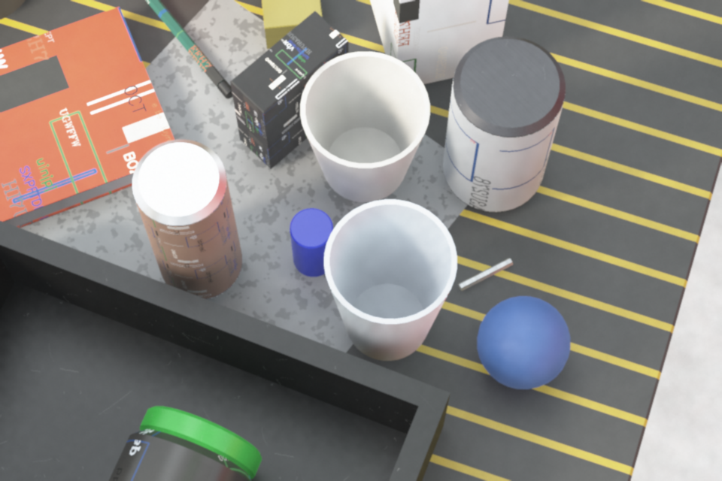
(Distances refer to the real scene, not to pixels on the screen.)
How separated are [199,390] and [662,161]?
33.8 centimetres

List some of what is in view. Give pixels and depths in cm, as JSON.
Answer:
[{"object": "cup", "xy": [389, 275], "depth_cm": 96.2}, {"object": "can", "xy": [189, 216], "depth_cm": 85.0}]

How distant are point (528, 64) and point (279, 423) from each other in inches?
10.44

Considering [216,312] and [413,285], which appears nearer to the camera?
[216,312]

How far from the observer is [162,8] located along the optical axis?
1.042 m

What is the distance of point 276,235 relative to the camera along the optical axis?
0.990 metres

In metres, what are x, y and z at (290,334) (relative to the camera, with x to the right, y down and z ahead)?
(-0.041, 0.055, 0.886)

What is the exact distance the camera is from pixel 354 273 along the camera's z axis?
939 millimetres

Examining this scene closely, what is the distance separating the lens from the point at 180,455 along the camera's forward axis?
0.853 meters

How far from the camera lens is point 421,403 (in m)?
0.871

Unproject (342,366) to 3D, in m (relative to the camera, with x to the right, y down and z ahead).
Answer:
(-0.011, 0.072, 0.880)

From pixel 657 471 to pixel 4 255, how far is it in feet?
3.460

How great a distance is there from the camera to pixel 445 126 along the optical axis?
1.018 metres

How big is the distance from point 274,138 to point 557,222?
19.1cm

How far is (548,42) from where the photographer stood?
1.042 meters

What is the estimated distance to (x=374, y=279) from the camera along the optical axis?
37.99 inches

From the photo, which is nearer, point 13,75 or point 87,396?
point 87,396
